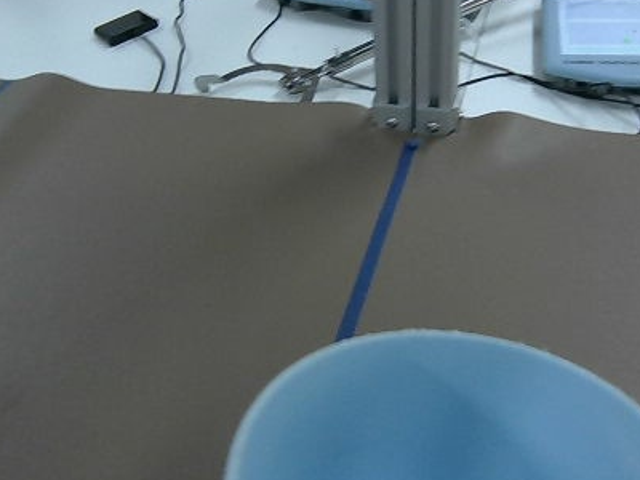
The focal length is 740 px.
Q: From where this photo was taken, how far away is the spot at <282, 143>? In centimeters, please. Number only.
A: 59.9
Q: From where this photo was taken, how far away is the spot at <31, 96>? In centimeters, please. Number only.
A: 69.2
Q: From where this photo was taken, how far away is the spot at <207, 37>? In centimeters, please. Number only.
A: 97.7
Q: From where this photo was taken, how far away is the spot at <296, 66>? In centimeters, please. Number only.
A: 89.9
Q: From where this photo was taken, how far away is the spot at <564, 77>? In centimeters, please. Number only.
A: 77.2
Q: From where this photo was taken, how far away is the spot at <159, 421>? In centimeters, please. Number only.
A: 42.0
